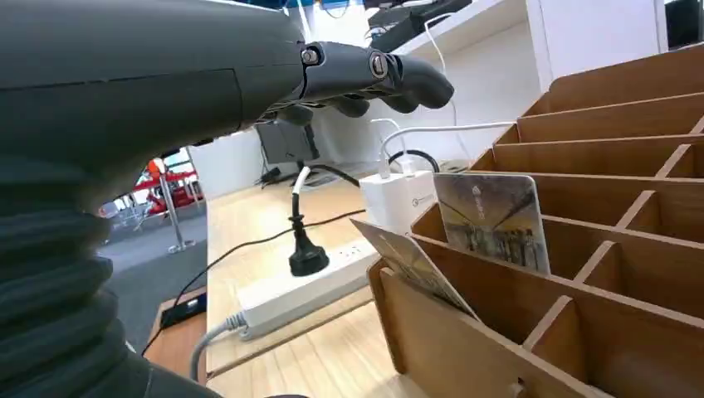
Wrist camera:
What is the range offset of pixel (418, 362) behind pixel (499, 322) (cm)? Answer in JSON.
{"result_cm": 3.4}

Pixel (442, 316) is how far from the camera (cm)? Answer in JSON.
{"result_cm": 13.5}

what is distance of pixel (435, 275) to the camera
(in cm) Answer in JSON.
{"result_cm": 12.5}

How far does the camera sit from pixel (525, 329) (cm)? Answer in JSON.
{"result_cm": 13.0}

